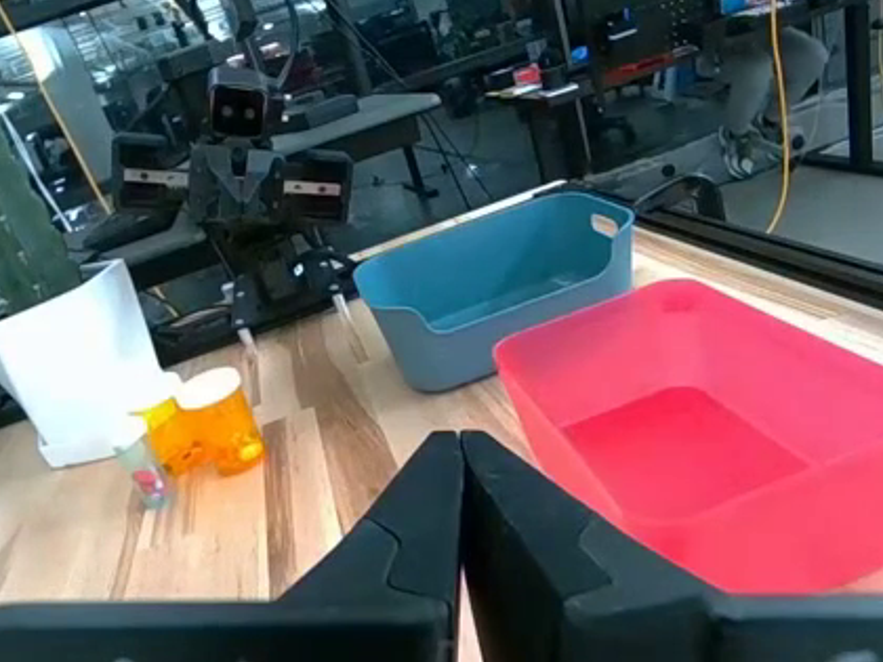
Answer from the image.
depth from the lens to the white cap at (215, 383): 20 inches
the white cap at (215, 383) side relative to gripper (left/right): Left
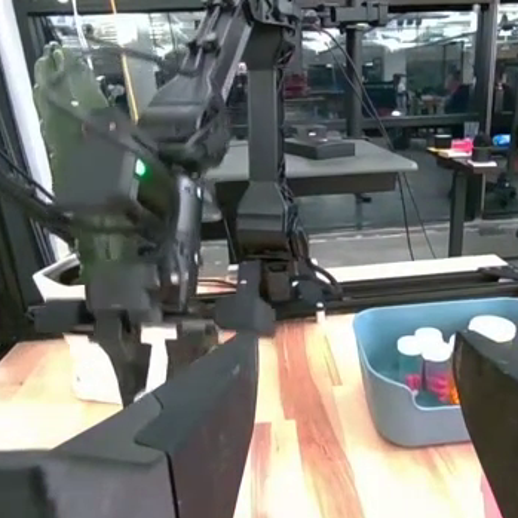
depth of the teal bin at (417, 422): 16 inches
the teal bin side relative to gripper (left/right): Right
